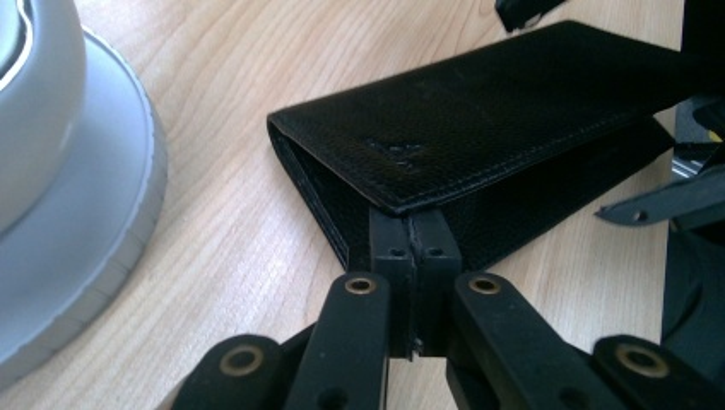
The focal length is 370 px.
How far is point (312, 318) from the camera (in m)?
0.135
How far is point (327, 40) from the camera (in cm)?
20.0
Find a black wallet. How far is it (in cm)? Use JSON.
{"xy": [496, 135], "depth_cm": 11.3}
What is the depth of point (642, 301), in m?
0.161
